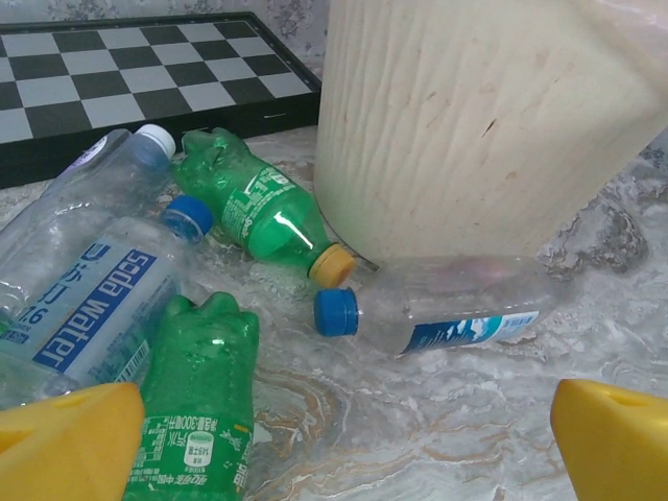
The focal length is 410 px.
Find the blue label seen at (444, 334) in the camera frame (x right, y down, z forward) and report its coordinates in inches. (2.6, 2.1, 10.2)
